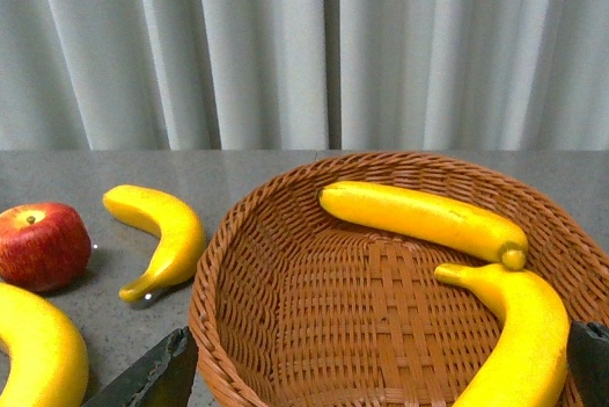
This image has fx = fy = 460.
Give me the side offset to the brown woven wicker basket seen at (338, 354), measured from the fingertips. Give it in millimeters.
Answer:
3 millimetres left.
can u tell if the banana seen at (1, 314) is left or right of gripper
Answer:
Left.
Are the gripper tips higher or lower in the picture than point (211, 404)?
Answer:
Higher.
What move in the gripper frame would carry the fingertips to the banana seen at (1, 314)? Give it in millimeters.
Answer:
224 millimetres left, 126 millimetres down, 155 millimetres forward.
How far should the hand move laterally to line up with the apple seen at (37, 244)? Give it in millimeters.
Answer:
231 millimetres left.
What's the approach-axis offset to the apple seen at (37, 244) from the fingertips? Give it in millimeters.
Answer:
Approx. 219 millimetres.
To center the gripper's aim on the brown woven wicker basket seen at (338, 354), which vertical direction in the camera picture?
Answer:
Down.
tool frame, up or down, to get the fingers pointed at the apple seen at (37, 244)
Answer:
Down.
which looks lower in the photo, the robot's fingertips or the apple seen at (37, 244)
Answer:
The robot's fingertips.
